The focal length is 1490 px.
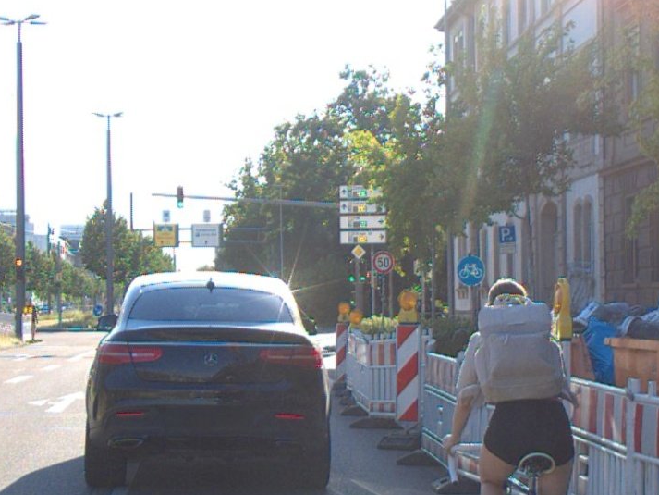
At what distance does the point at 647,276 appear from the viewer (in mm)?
33640

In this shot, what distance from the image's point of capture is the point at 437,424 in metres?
13.9

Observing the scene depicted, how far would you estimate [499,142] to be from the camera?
30019mm

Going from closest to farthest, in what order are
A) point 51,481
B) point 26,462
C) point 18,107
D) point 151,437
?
point 151,437 → point 51,481 → point 26,462 → point 18,107

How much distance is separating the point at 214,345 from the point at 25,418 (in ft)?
29.4

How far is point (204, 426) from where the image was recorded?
11140 mm

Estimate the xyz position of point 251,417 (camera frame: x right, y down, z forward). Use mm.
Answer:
(-583, 1218, 11197)

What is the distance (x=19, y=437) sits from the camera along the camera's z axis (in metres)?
16.5

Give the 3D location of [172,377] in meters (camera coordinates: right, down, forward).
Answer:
(-1.18, 0.94, 11.19)

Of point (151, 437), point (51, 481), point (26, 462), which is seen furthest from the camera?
point (26, 462)

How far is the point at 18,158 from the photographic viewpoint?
59271 mm

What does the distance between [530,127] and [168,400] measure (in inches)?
701

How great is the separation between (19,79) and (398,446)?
46.1 m

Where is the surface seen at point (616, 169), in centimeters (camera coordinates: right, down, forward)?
(677, -173, 3537)

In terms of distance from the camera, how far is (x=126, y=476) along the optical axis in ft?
40.3

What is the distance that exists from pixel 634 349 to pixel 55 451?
6.36 m

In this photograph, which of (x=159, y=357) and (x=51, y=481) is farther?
(x=51, y=481)

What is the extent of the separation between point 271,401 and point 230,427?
357 mm

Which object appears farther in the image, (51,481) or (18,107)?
(18,107)

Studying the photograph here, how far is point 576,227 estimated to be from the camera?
134 ft

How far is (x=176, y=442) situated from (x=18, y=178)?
1961 inches

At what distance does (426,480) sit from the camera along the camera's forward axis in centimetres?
1299
